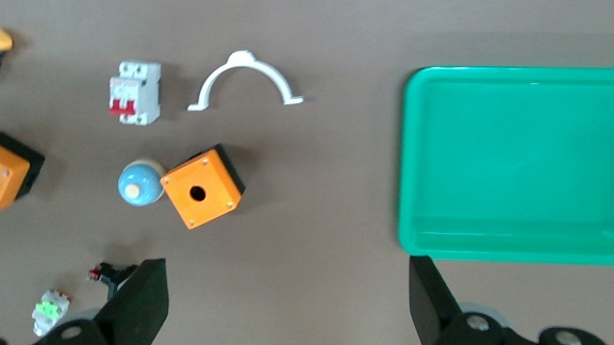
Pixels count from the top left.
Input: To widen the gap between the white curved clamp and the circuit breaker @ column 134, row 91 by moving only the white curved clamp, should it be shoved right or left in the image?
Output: right
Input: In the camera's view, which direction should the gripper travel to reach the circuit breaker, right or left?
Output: left
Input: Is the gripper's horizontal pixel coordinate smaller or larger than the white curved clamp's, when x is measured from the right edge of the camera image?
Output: smaller
